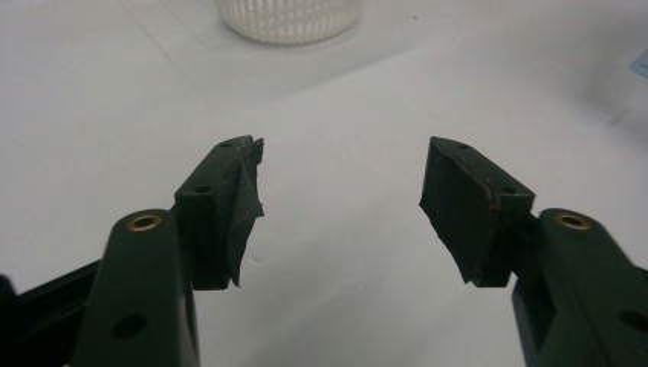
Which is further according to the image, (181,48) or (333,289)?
(181,48)

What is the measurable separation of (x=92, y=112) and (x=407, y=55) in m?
0.227

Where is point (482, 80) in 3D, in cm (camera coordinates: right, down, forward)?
(12.3, -7.9, 25.4)

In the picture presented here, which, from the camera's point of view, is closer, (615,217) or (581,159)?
(615,217)

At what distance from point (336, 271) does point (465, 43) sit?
0.795 ft

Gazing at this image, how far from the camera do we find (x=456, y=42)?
11.28 inches

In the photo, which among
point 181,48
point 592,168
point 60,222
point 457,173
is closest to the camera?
point 457,173

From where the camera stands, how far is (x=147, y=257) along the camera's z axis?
0.207 feet

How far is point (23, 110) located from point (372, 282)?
225mm

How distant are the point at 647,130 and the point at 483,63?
120mm

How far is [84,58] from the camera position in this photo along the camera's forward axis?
0.763ft

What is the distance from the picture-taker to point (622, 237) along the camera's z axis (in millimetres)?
173

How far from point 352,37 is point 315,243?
0.642 feet

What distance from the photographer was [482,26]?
30.7 centimetres

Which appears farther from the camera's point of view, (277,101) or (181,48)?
(181,48)

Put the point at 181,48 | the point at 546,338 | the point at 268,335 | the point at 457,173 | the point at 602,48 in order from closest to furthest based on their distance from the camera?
the point at 546,338 → the point at 457,173 → the point at 268,335 → the point at 181,48 → the point at 602,48

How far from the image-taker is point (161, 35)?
25.7cm

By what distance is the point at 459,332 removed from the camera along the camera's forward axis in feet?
0.449

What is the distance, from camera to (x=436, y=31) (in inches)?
11.62

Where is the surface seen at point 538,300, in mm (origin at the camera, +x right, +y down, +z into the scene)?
(46, 25, 69)

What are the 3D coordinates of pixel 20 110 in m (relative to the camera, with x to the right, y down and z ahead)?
(-0.181, -0.043, 0.196)

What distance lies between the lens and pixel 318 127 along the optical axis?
20.7cm

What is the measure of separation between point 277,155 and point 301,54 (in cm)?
10.7
